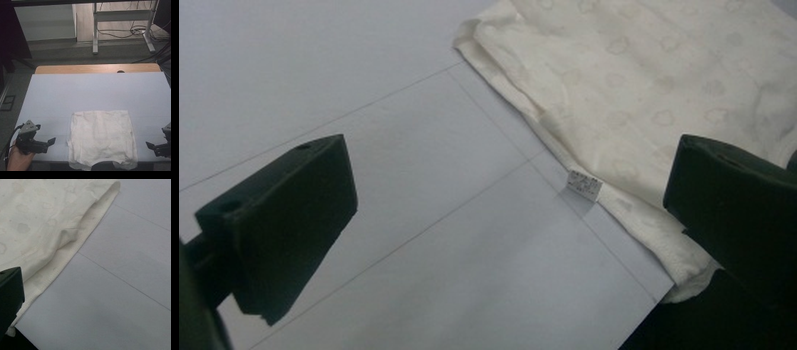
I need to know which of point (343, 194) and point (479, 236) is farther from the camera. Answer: Probably point (479, 236).
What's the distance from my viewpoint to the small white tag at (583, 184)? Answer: That's 18.6 cm.
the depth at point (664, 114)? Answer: 22.8 cm.
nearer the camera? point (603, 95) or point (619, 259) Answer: Point (619, 259) is the nearer one.
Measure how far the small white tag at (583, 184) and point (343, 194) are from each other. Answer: Straight line: 13.9 cm.
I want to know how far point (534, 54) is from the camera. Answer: It's about 24.3 cm away.
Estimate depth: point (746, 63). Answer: About 26.9 cm from the camera.
